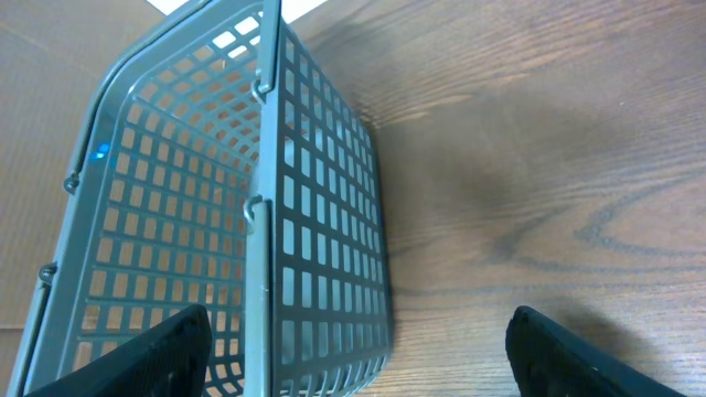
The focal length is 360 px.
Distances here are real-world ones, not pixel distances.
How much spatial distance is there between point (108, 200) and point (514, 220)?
18.02 inches

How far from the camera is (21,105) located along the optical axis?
0.465m

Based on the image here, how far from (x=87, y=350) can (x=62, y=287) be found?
6.5 cm

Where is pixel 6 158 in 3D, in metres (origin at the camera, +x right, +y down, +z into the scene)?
(-0.432, -0.050, 0.439)

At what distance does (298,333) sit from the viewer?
22.2cm

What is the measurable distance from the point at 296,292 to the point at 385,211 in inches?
11.17

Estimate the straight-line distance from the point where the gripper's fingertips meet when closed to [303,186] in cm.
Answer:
19.3

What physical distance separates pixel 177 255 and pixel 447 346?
1.135 feet

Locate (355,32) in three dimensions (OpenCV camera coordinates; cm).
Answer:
(0.1, -29.6, 63.7)

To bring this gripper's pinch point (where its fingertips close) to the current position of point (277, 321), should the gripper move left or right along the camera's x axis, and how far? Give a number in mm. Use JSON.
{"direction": "left", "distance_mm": 42}

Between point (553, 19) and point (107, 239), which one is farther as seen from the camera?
point (553, 19)

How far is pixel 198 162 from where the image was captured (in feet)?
1.697

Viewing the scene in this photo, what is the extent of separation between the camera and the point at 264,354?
18.5cm

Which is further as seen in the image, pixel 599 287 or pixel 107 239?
pixel 107 239

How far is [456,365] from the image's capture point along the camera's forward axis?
0.396 metres

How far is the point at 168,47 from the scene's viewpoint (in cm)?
39.5

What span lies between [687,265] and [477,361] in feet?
0.709

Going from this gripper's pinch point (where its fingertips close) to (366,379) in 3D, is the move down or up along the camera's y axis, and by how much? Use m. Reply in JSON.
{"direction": "down", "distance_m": 0.139}

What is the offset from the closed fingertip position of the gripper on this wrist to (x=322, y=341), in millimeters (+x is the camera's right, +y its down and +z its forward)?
(-22, 67, 156)

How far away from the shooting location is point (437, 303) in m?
0.426

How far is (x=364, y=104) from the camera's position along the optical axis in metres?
0.576

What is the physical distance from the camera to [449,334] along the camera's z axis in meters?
0.409

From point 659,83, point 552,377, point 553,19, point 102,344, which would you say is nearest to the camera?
point 552,377

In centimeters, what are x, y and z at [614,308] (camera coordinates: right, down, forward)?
(25.0, 10.6, 34.1)

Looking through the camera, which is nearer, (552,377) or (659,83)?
(552,377)

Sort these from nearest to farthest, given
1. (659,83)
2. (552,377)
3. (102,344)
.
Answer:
(552,377) → (102,344) → (659,83)

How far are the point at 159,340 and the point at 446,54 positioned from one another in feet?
1.774
